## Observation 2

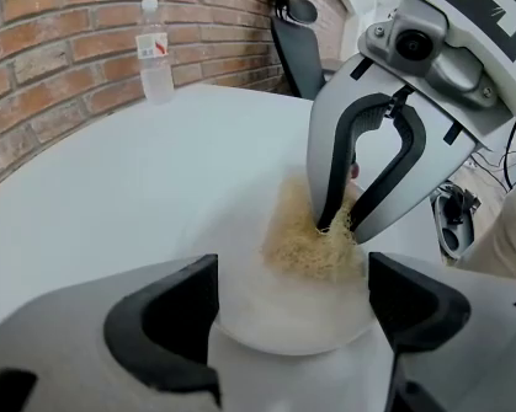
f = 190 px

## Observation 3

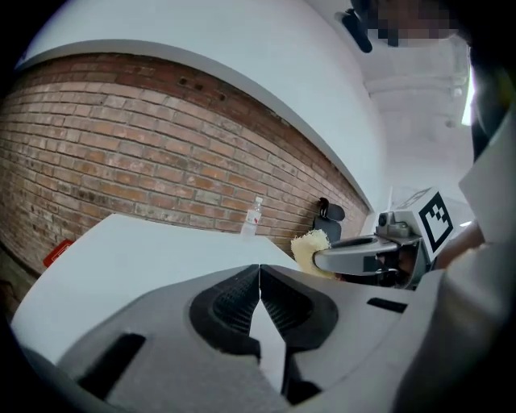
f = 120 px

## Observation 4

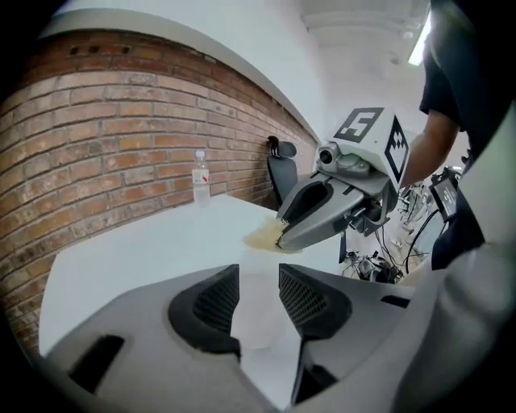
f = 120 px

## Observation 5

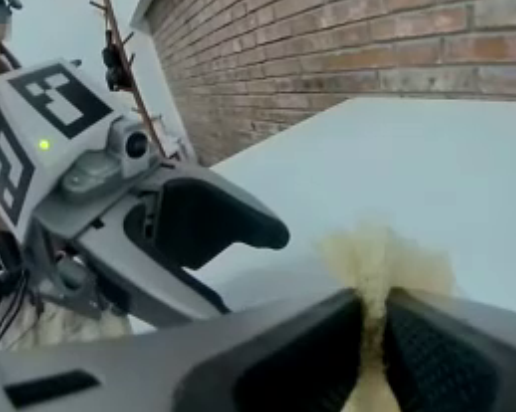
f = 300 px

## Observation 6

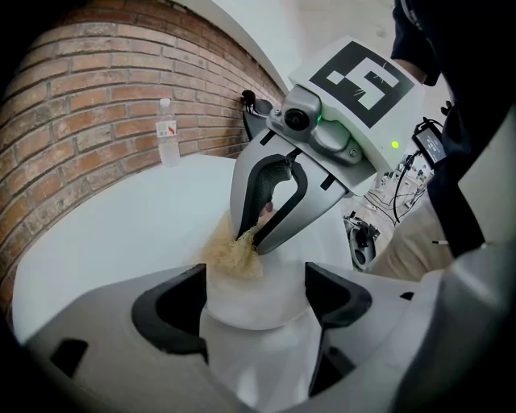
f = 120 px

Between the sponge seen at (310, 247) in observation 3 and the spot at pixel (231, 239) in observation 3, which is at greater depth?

the spot at pixel (231, 239) in observation 3

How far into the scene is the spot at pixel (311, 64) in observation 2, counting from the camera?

roughly 67.2cm

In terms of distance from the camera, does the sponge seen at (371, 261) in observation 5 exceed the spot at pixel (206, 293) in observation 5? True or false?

false

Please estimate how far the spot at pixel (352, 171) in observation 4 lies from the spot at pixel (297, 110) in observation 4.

roughly 115.1cm

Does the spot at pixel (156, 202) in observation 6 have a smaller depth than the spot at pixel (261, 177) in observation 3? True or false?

true

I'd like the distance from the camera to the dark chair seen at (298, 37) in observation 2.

roughly 59.0cm

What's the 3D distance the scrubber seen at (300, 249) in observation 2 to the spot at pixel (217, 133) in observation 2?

roughly 21.4cm

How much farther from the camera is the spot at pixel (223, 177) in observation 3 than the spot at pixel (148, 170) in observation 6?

20.8cm

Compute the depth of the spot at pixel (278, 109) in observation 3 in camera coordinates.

roughly 49.5cm

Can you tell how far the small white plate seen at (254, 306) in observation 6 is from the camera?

roughly 8.7cm

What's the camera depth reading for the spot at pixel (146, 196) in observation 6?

roughly 20.9cm

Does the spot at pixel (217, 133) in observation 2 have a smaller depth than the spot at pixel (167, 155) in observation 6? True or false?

true

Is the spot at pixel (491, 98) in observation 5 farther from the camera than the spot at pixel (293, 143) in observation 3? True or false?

false

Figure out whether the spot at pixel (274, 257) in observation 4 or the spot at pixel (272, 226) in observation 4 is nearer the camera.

the spot at pixel (272, 226) in observation 4

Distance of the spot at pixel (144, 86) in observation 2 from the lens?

roughly 33.5cm

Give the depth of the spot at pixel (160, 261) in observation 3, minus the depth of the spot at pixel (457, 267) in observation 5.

6.9cm

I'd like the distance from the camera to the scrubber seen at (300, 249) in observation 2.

roughly 12.8cm

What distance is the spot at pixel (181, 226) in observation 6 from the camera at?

roughly 15.9cm

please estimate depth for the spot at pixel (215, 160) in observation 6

roughly 43.6cm

